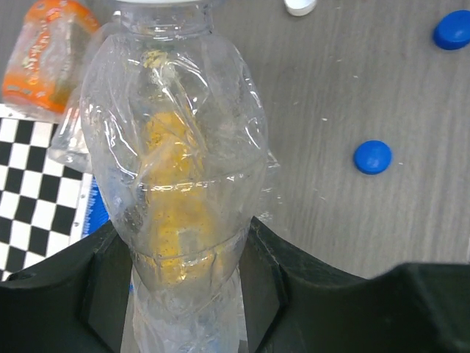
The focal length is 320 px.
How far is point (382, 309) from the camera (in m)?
0.041
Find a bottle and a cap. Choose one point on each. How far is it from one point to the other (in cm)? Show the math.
Bottle: at (173, 118), depth ~ 8.5 cm
Cap: at (457, 29), depth ~ 26.7 cm
Offset in the image plane ~ 25.6 cm
Depth offset = 26.7 - 8.5 = 18.2 cm
Straight-line distance = sqrt(offset in the image plane**2 + depth offset**2) = sqrt(25.6**2 + 18.2**2) = 31.4 cm
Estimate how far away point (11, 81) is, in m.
0.396
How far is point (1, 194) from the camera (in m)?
0.475
